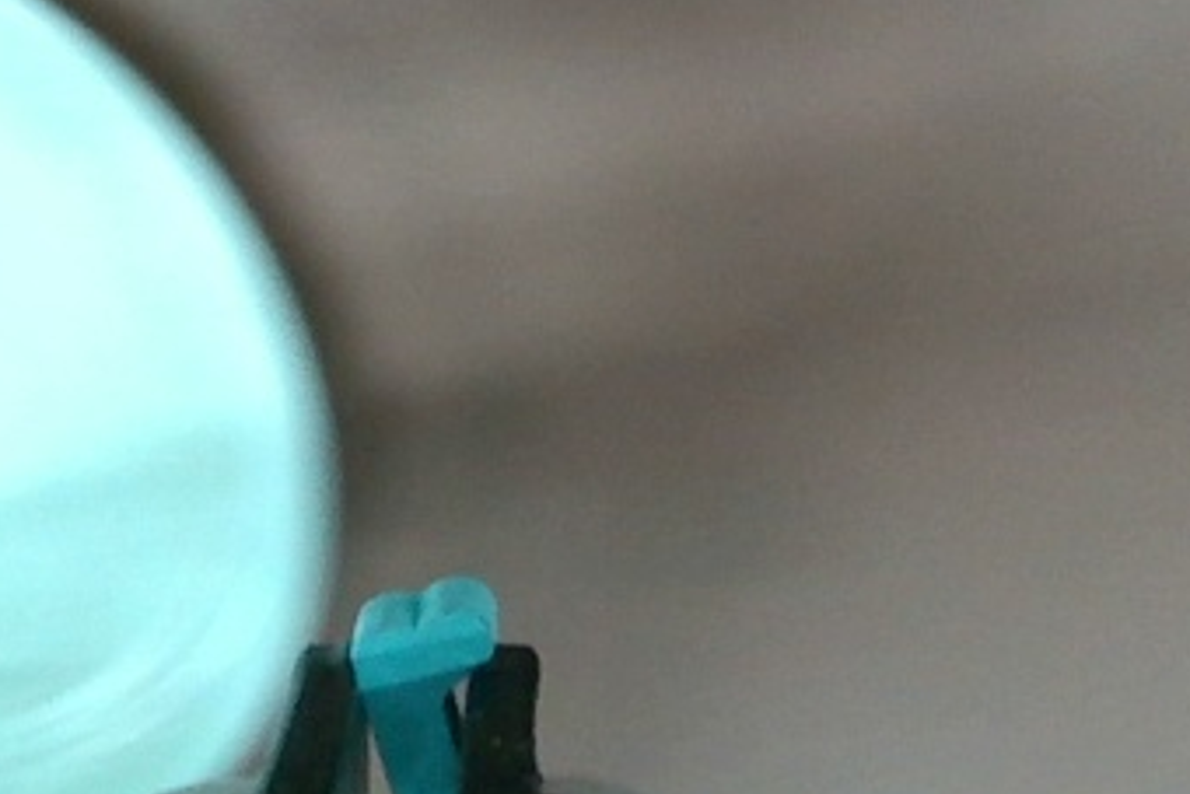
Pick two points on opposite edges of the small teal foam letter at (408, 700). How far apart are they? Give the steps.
Real size ≈ 2.4 cm
Opposite edges: (389, 784), (437, 583)
Apparent size = sqrt((437 - 389)^2 + (784 - 583)^2) = 207 px
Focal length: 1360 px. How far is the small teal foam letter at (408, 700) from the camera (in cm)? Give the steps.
Distance = focal length * real size / apparent size = 1360 * 2.4 / 207 = 15.8 cm
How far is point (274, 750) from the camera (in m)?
0.134
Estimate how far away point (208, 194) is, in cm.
20.6
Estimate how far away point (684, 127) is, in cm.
22.6
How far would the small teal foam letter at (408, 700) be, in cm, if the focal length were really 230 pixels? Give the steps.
Distance = focal length * real size / apparent size = 230 * 2.4 / 207 = 2.7 cm
